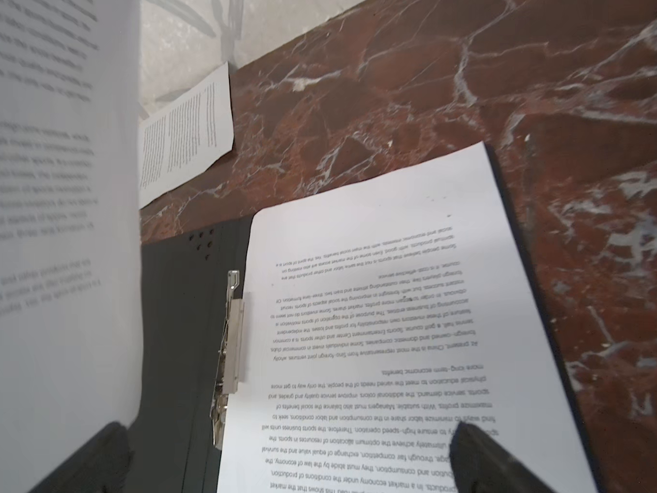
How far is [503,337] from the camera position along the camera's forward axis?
0.684 feet

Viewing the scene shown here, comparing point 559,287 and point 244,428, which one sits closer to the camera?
point 559,287

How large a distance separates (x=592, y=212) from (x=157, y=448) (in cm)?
35.0

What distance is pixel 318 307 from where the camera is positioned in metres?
0.261

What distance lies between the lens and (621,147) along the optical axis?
0.236m

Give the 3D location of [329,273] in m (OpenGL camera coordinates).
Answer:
(-0.002, -0.021, -0.270)

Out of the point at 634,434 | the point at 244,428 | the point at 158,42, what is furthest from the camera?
the point at 158,42

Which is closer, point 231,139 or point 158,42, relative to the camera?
point 231,139

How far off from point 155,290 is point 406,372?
270mm

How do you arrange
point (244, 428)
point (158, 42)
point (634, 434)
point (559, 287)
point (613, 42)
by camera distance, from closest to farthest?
point (634, 434) < point (559, 287) < point (244, 428) < point (613, 42) < point (158, 42)

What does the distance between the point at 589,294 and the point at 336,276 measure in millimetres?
154

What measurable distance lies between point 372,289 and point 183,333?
0.184 meters

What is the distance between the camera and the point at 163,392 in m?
0.276

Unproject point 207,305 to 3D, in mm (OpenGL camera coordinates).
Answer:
(-119, -53, -302)

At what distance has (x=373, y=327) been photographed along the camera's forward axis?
0.238 m

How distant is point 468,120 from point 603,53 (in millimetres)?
94

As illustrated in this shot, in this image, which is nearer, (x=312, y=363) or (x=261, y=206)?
(x=312, y=363)

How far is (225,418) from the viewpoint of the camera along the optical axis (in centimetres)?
24.6

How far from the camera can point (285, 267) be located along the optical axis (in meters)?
0.289

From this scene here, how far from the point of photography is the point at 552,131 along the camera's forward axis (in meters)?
0.258

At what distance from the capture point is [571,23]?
29.4 centimetres

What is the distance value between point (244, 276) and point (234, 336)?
54mm

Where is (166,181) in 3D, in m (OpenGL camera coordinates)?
(-0.227, 0.084, -0.430)
